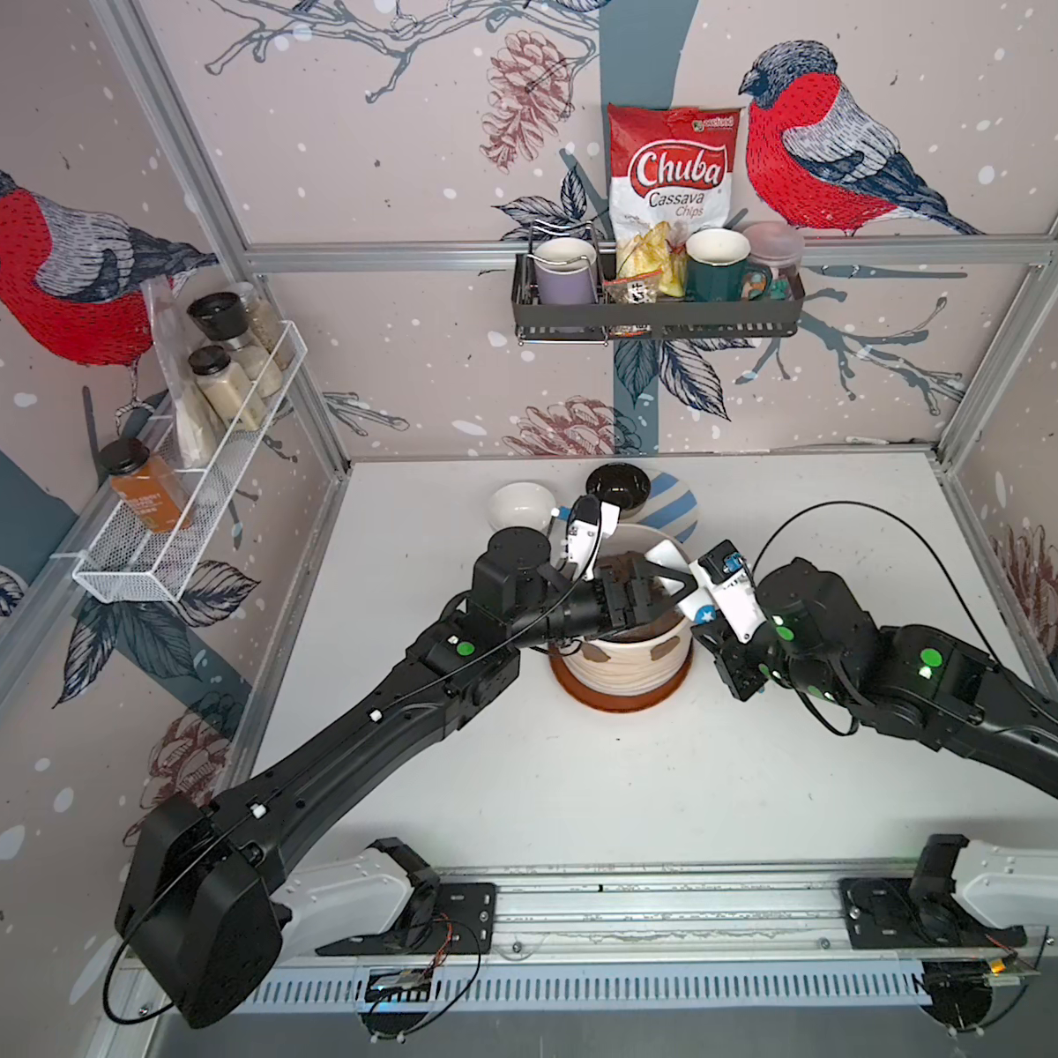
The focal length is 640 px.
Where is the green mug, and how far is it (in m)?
(715, 271), 0.833 m
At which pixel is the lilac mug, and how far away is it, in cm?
(565, 269), 81.7 cm
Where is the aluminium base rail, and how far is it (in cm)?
(659, 912), 76.0 cm
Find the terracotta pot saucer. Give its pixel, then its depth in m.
(592, 699), 0.901 m
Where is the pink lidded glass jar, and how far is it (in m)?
(784, 258), 0.851 m
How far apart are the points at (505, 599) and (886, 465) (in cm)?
94.5
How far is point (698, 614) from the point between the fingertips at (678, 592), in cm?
3.1
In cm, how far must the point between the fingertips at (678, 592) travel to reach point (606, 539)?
9.8
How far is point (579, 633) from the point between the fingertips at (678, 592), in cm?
12.5
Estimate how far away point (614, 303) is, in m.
0.88
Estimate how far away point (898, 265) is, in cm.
101.5
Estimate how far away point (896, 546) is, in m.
1.10
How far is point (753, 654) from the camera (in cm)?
60.4
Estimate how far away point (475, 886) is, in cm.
76.2
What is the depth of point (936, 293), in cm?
105.3
